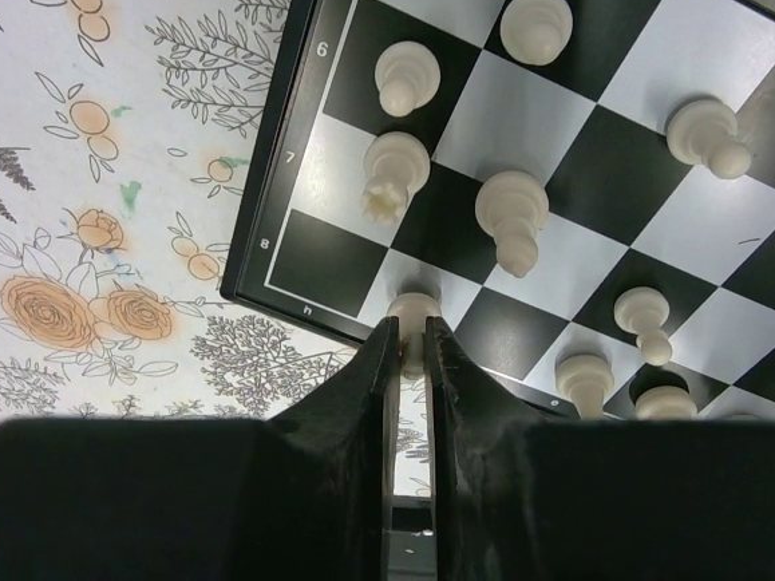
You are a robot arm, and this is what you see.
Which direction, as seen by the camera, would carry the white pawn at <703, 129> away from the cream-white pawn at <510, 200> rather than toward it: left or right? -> right
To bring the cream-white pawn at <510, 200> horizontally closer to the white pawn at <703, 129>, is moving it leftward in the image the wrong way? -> yes
